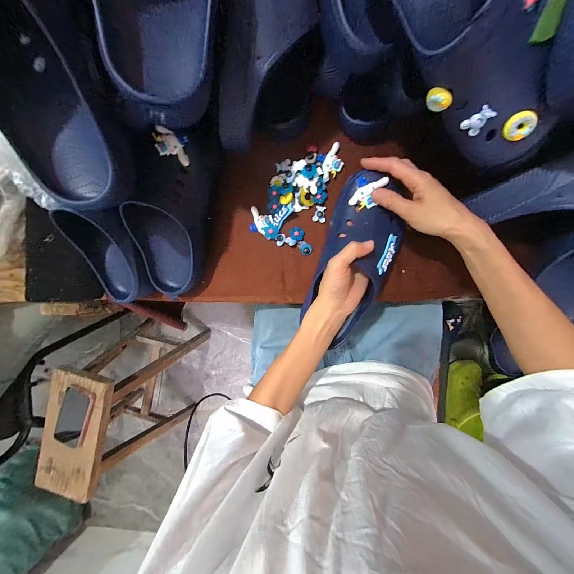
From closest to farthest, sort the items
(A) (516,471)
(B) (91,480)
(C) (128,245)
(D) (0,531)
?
(A) (516,471) → (C) (128,245) → (B) (91,480) → (D) (0,531)

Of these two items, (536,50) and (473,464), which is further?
(473,464)

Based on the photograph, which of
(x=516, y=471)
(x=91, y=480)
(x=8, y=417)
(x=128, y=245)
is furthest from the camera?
(x=8, y=417)

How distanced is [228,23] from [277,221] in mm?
231

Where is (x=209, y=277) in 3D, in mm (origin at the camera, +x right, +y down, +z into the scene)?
(-140, -18, 438)

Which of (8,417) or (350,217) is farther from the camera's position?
(8,417)

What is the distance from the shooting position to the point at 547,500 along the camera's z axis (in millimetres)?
209

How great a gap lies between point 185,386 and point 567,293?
133.6cm

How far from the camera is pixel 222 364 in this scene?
3.806ft

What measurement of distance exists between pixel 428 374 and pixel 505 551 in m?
0.344

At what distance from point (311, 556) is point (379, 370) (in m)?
0.330

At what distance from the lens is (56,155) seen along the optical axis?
0.801 feet

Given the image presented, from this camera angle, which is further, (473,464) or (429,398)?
(429,398)

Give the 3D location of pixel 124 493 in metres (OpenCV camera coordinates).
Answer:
(-0.916, 1.161, 1.362)

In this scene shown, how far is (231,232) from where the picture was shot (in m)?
0.423

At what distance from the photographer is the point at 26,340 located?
71.2 centimetres

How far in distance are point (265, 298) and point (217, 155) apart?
246mm

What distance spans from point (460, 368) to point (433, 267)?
614 mm

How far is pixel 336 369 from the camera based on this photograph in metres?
0.459

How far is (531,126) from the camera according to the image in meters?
0.233

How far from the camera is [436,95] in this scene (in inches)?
9.27

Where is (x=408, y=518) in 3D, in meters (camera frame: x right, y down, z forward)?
(0.095, 0.182, 0.190)

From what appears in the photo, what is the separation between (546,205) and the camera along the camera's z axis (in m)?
0.282
